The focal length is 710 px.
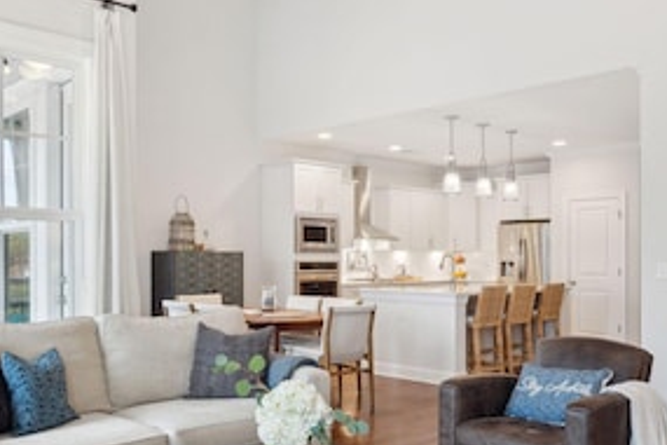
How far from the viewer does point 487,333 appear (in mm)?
7589

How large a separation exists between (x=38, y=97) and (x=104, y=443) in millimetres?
2529

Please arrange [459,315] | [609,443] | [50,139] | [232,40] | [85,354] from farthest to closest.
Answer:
[232,40] > [459,315] > [50,139] > [85,354] > [609,443]

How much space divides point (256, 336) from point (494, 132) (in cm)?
471

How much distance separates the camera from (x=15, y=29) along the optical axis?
431 cm

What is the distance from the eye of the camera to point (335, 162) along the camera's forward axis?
8.95m

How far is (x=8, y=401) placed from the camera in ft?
10.1

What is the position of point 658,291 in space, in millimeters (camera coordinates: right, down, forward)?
(2337, 499, 5008)

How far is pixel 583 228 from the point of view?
346 inches

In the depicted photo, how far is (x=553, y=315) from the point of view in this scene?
7.87 metres

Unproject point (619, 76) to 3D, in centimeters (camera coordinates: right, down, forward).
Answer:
(215, -109, 532)

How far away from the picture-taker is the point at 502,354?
722cm

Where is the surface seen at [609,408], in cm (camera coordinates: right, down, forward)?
(118, 79, 295)

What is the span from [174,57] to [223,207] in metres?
1.60

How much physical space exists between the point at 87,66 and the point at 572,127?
496 centimetres

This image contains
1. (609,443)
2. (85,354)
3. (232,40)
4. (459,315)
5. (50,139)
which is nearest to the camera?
(609,443)

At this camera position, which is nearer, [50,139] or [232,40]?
[50,139]

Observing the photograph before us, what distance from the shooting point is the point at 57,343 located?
3551 mm

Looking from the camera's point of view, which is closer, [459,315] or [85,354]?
[85,354]

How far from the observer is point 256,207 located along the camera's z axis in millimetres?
7987

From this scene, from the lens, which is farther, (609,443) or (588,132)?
(588,132)

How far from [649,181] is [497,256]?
5092 mm

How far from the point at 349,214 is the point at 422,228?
1895mm
